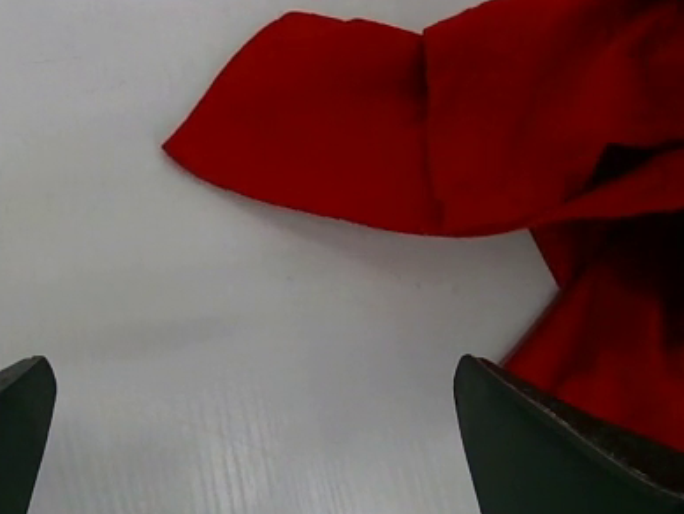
(1) Looking at this photo, what's the depth of the surface at x=222, y=474, in centimeters? Number only.
Solution: 23.7
(2) I want to know how far the red sleeve at pixel x=343, y=125 is from the camera. In centimeters, please. Number only.
Solution: 29.0
(3) I'd like the distance from the camera to the surface at x=180, y=67. In centimeters, please. Number only.
Solution: 29.2
(4) In this picture, how far from the camera is the surface at x=132, y=425, in centimeters? Number only.
Solution: 23.6
